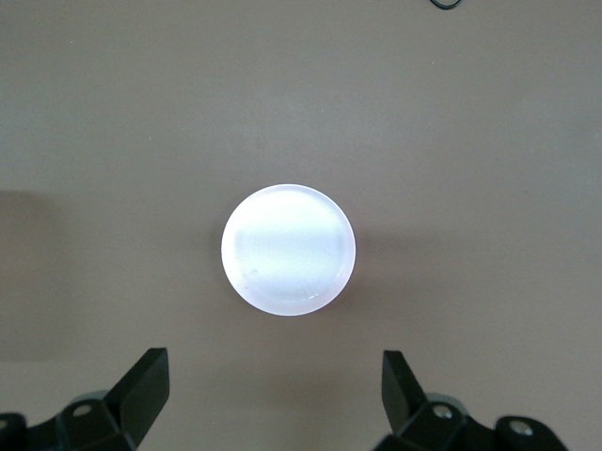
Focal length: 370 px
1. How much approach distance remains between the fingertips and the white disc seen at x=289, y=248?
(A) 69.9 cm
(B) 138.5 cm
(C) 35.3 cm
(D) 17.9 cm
(C) 35.3 cm
